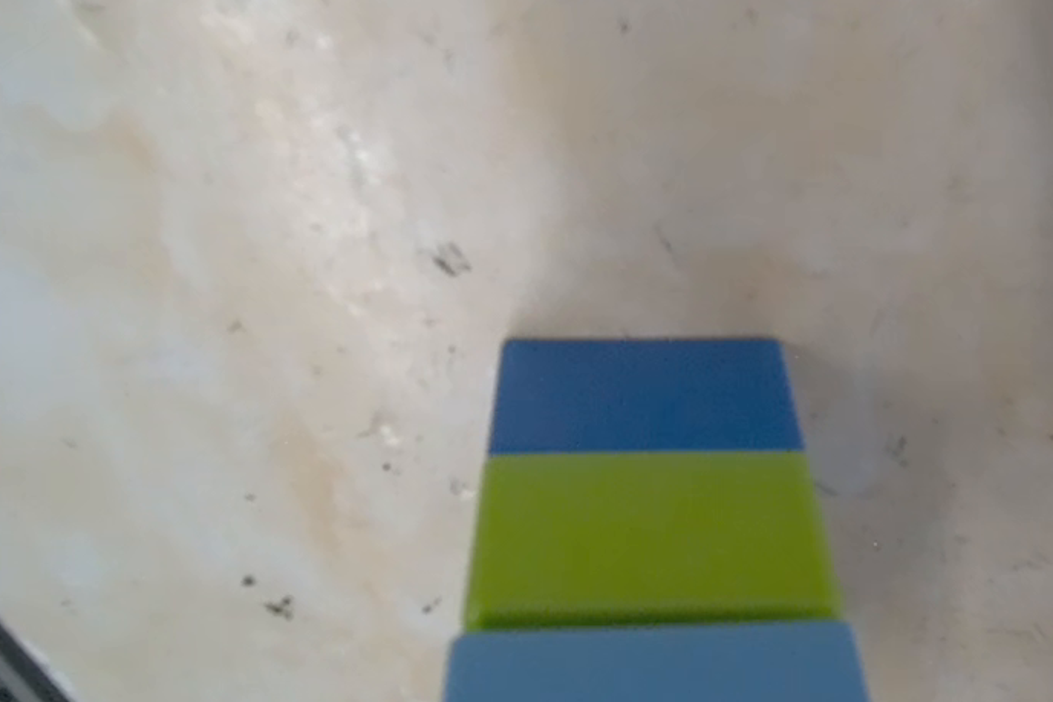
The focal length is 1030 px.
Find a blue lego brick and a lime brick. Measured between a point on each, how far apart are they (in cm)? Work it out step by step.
Blue lego brick: pixel (580, 395), depth ≈ 10.5 cm
Lime brick: pixel (672, 536), depth ≈ 8.9 cm
Offset in the image plane ≈ 1.4 cm
Depth offset = 10.5 - 8.9 = 1.6 cm
Distance = √(offset in the image plane² + depth offset²) = √(1.4² + 1.6²) = 2.1 cm
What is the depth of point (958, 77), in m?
0.101
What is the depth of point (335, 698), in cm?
14.3
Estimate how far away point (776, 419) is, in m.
0.101
